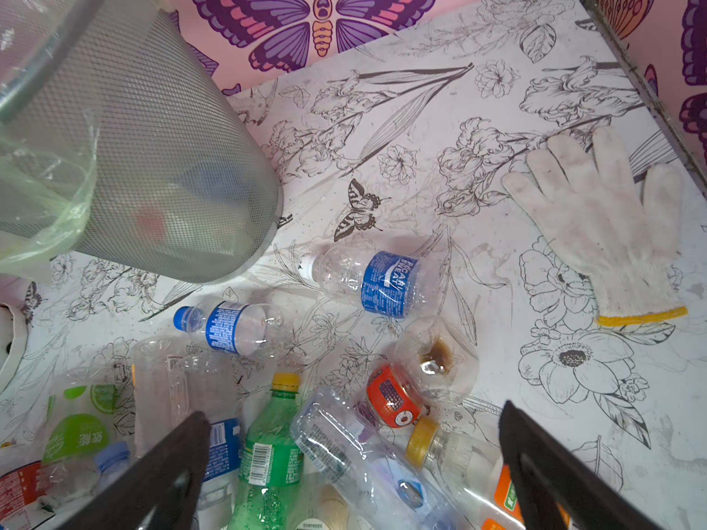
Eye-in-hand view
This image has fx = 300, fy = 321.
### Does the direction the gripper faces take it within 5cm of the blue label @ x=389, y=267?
no

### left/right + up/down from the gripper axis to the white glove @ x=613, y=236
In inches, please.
right: 10.7in / down: 1.3in

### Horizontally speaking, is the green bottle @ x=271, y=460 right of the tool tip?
no

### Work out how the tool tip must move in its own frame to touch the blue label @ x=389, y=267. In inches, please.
right: 1.4in / down: 2.2in / forward: 8.3in

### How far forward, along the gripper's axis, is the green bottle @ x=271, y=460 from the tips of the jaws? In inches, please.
4.4in

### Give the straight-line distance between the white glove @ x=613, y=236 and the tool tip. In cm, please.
35.7cm

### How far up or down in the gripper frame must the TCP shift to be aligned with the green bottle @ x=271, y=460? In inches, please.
down: 7.9in

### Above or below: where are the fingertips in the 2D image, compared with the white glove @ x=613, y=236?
below

